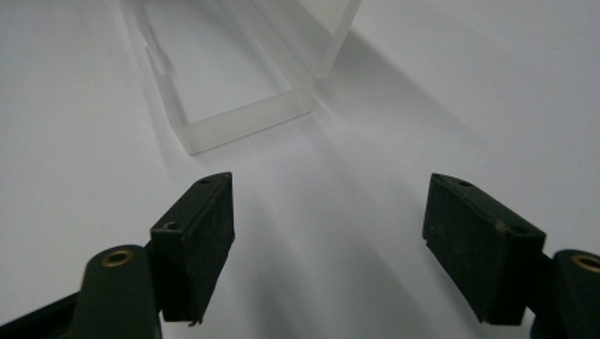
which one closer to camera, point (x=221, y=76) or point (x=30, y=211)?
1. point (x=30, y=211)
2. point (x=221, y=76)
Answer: 1
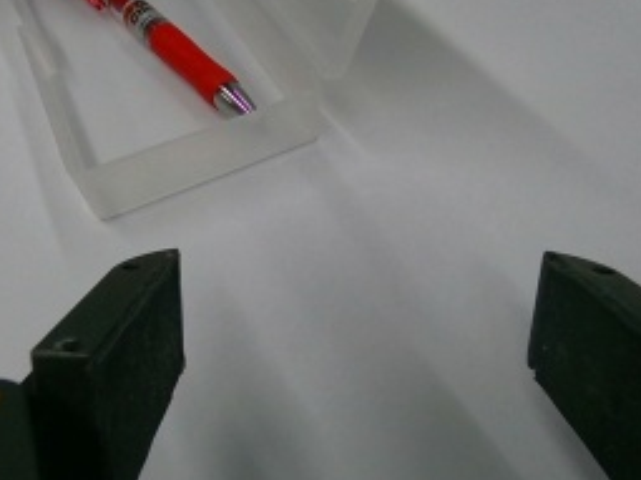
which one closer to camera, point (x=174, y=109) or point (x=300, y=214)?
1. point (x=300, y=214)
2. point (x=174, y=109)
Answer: 1
